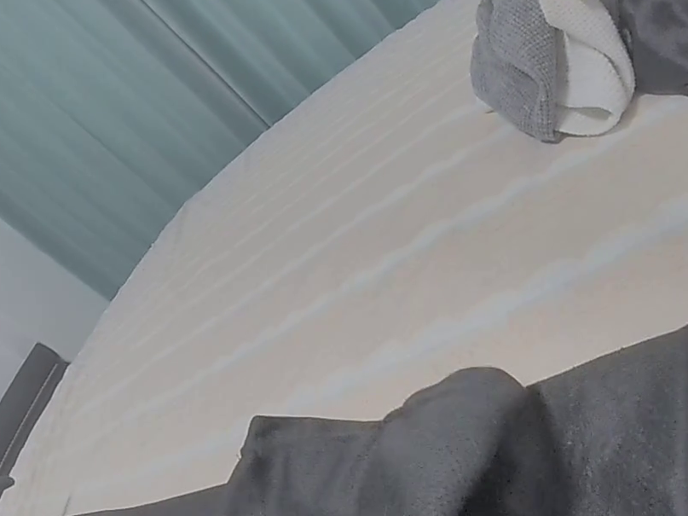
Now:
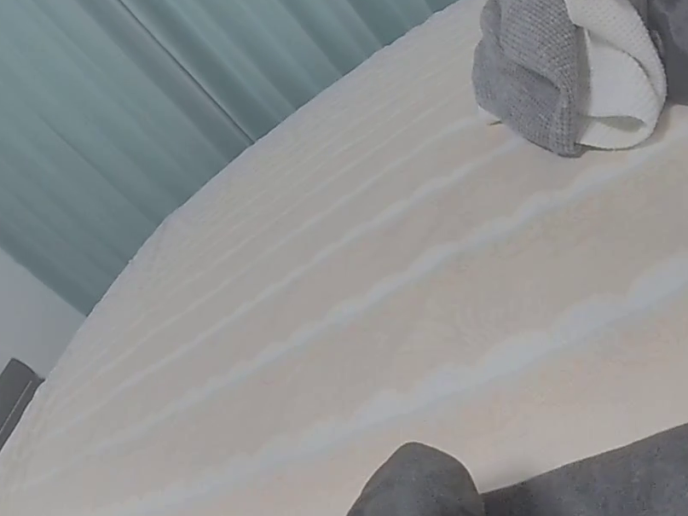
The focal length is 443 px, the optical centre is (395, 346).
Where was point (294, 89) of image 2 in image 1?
[309, 73]
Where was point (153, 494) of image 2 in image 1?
[190, 444]
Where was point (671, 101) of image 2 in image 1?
[639, 91]
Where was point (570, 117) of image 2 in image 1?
[549, 108]
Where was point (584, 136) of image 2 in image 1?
[562, 125]
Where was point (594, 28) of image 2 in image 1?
[568, 29]
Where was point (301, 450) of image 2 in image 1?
[320, 394]
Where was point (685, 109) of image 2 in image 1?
[652, 98]
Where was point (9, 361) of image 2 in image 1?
[35, 346]
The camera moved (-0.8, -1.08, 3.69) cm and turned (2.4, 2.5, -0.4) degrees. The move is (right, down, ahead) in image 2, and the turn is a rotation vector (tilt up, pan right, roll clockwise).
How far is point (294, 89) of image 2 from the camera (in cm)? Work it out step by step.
In image 1: (309, 73)
Lens distortion: too large to triangulate
Estimated depth ≈ 138.1 cm
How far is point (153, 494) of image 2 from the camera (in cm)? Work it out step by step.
In image 1: (190, 444)
Lens distortion: too large to triangulate
Estimated depth ≈ 24.2 cm
